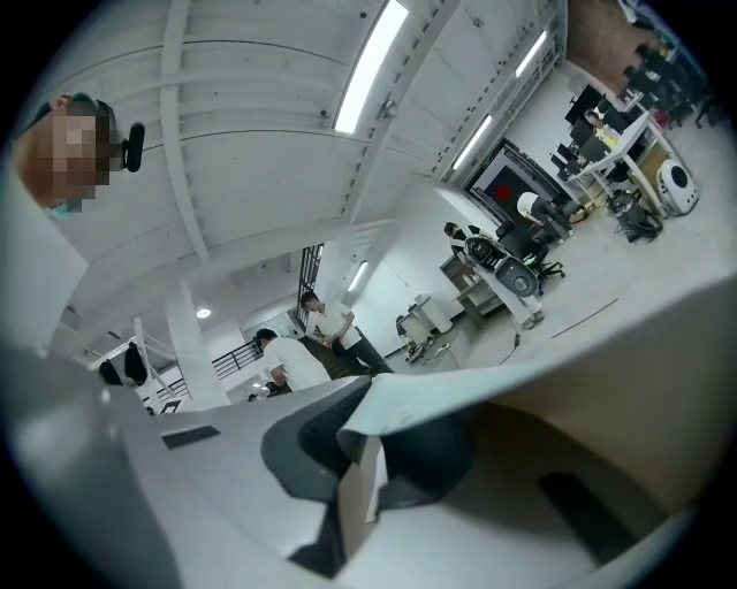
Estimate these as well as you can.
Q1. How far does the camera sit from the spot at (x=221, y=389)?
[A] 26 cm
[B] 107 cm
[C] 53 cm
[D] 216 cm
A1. [B]

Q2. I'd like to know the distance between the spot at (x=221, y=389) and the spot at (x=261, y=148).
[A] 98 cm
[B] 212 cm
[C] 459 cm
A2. [B]

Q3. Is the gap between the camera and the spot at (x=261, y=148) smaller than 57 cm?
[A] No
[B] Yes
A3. [A]

